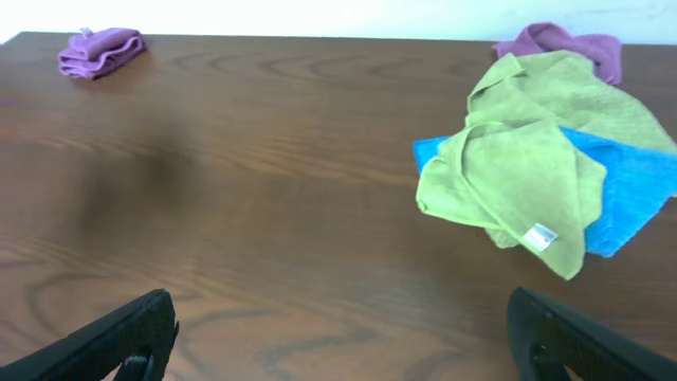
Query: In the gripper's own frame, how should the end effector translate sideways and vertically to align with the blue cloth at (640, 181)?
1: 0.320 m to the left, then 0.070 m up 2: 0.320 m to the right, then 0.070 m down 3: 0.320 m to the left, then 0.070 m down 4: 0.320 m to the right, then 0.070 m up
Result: 2
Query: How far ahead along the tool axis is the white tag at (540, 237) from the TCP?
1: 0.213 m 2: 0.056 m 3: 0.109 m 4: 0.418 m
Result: 1
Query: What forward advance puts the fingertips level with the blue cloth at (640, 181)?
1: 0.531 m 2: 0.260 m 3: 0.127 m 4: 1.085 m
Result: 2
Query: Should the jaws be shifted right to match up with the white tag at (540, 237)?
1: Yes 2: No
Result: 1
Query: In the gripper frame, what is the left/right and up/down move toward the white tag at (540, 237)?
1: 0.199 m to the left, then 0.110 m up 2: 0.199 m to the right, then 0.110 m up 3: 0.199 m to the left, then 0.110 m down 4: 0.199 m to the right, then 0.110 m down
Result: 4
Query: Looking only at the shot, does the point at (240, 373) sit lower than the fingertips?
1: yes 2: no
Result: 1
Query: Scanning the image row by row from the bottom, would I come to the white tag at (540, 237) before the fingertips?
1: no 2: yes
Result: 1
